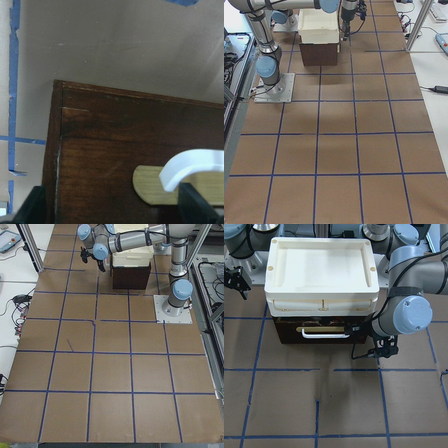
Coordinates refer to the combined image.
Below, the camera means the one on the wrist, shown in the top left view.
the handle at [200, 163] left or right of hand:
Right
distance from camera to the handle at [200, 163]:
16.8 cm
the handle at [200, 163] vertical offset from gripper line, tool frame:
Up: 1.7 cm
